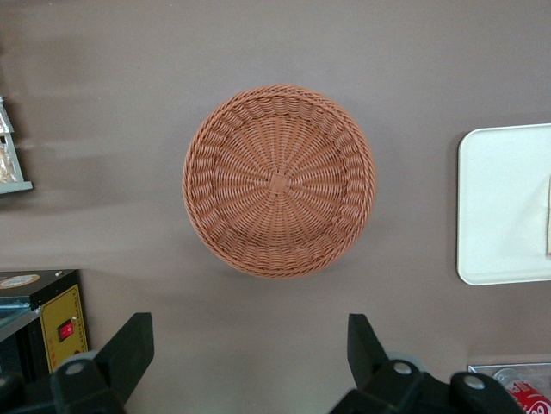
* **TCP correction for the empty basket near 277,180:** 0.01 m right, then 0.04 m up
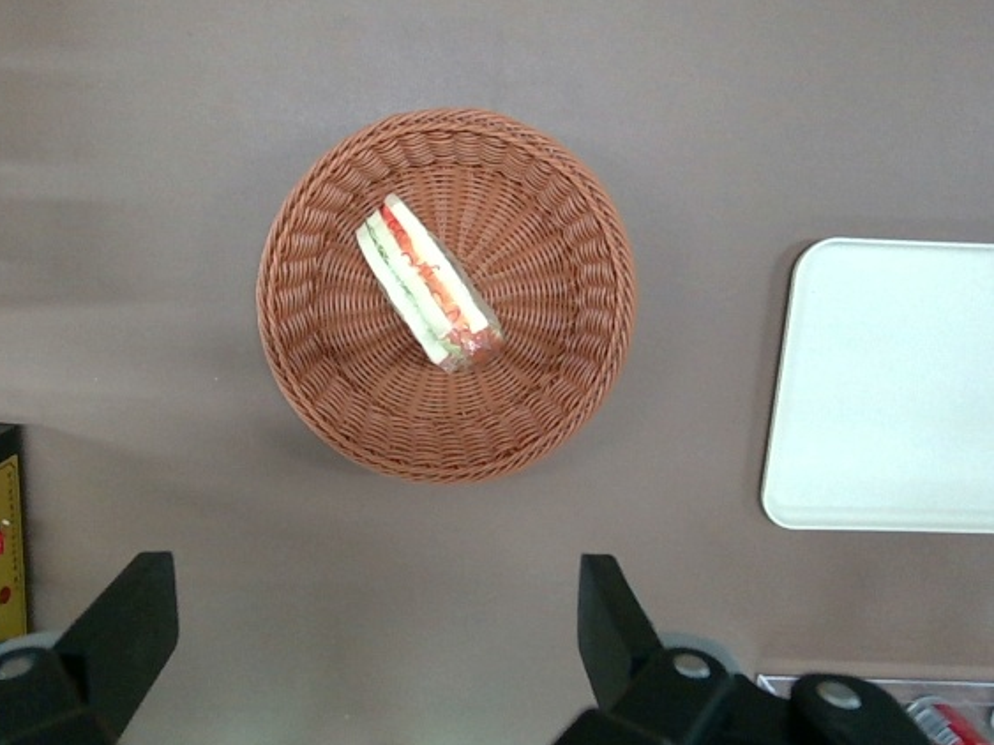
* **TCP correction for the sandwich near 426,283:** 0.01 m right, then 0.04 m up
